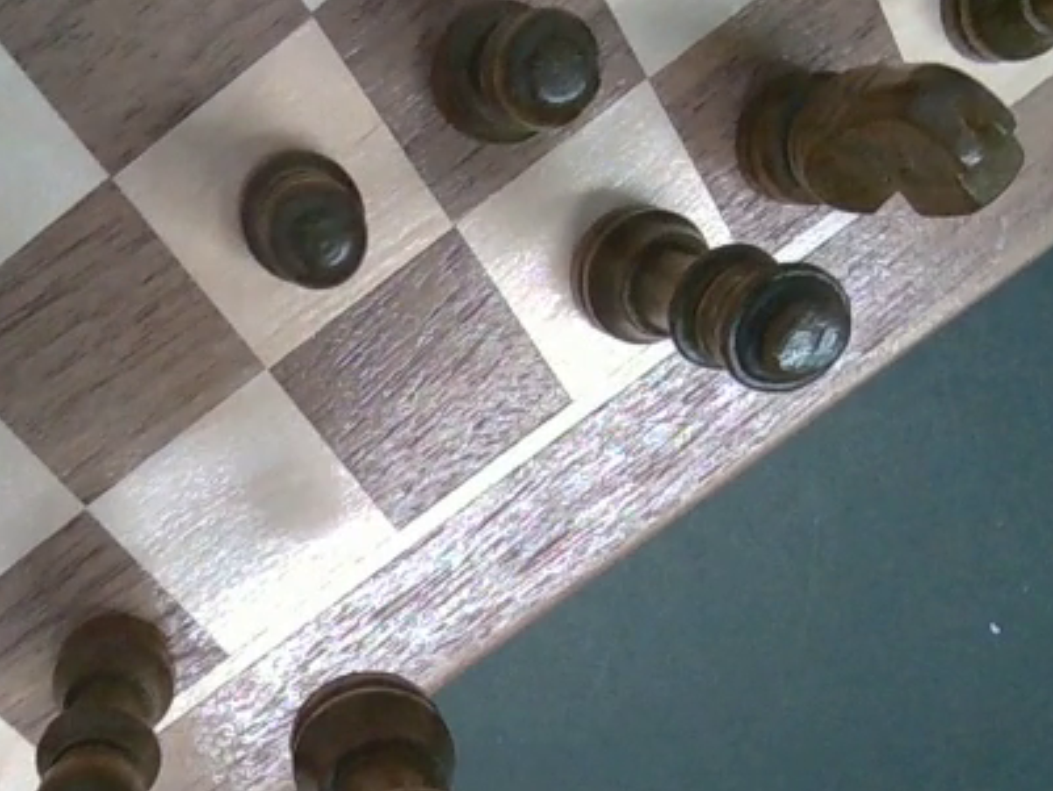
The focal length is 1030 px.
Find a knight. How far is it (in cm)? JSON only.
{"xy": [878, 137], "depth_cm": 11.0}
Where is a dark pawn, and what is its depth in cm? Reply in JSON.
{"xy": [98, 750], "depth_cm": 12.0}
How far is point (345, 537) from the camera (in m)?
0.15
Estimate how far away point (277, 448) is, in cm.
13.9
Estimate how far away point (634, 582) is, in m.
0.19
